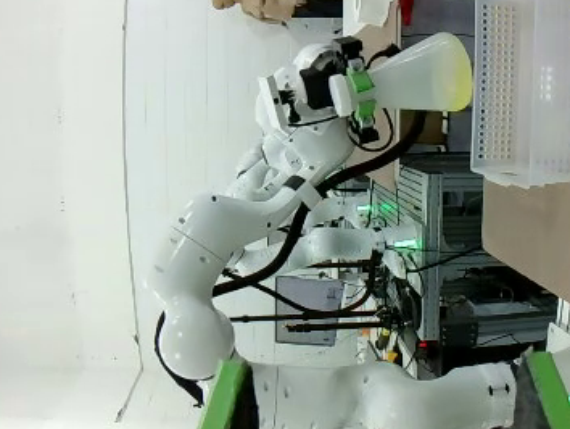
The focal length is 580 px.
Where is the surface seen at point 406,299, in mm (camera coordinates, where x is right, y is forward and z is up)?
(441, 2086, -311)

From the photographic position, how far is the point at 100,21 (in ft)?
15.57

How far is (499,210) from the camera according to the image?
95.2cm

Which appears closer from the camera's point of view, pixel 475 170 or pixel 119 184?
pixel 475 170

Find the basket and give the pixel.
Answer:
(527,74)

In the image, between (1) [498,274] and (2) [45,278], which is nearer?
(1) [498,274]

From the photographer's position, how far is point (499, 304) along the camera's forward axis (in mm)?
2220

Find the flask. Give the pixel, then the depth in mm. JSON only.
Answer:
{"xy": [419, 74], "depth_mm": 684}

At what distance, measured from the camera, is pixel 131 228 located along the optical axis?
16.424 ft

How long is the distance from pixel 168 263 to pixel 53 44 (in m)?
4.62

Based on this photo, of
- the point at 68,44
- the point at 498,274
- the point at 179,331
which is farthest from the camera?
the point at 68,44

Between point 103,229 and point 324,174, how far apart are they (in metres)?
4.44

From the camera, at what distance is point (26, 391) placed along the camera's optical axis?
466.6cm

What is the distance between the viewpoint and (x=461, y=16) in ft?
10.98

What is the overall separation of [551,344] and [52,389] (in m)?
4.70

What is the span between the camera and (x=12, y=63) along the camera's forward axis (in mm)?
4744

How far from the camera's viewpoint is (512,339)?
211.7 centimetres

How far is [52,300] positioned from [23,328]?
0.43m

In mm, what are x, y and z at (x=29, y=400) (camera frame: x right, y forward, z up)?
(-2217, 4505, -1555)
